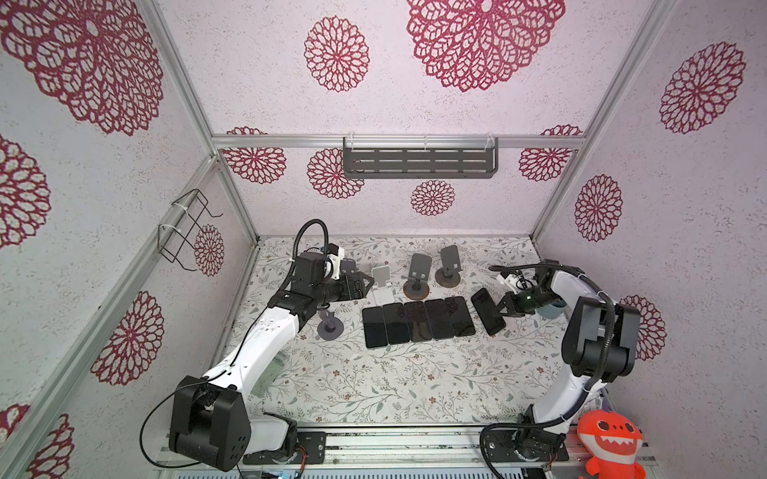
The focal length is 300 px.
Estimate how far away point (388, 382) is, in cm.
86.4
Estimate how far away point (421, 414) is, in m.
0.808
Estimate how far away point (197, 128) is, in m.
0.890
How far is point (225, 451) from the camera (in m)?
0.411
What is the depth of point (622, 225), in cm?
84.3
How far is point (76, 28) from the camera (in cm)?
54.7
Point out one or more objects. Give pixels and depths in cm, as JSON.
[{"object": "back centre black smartphone", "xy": [377, 337], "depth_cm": 94.8}, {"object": "black smartphone on wooden stand", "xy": [396, 320], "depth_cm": 99.5}, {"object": "wooden base phone stand", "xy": [416, 287], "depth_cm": 106.1}]
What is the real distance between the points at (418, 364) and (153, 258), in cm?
74.5
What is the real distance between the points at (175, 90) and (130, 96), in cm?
17.9
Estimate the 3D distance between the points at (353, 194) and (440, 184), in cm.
32.8
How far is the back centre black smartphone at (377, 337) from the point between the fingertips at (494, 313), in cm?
37.6
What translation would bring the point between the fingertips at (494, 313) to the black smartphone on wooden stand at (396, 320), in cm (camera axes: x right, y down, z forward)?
-30.6, 3.2, 6.0
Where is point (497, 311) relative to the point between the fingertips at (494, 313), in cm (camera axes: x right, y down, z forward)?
0.5, -0.8, -1.2
